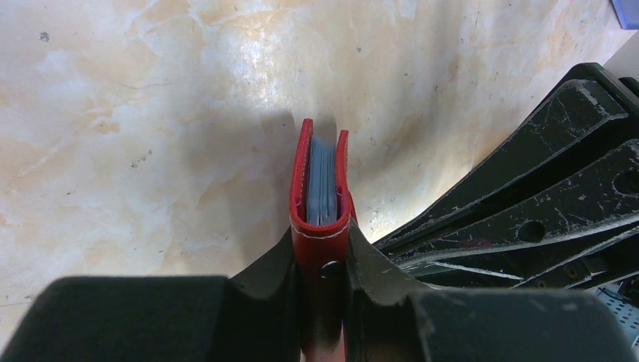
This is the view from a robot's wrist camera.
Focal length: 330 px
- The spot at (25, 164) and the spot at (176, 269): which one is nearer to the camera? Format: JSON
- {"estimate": "spot at (25, 164)"}
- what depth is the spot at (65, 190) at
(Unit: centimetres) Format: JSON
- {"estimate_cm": 11.0}
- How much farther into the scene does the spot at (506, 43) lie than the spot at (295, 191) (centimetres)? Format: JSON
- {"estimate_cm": 11.8}
